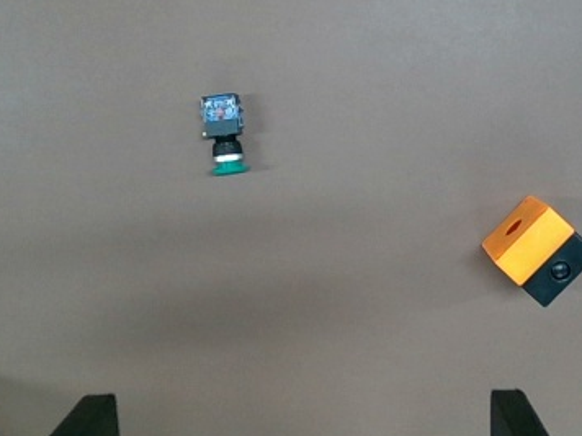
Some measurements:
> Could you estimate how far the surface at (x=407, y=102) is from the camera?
The depth is 62.2 centimeters.
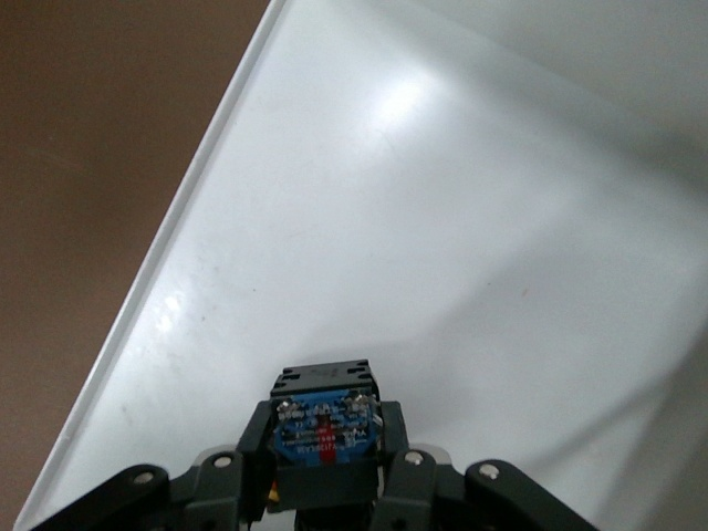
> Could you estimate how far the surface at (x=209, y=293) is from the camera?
The depth is 17.2 centimeters.
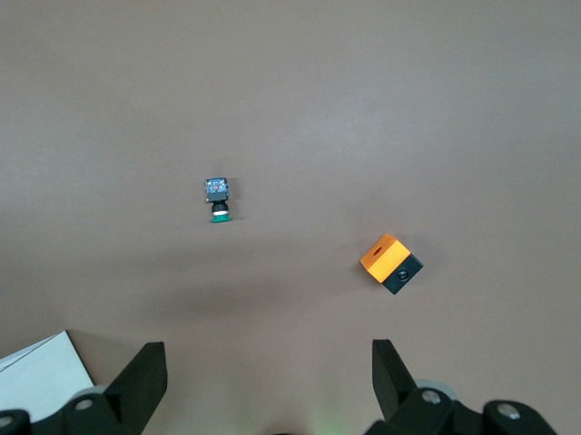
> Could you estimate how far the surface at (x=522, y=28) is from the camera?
The depth is 60.6 centimeters.
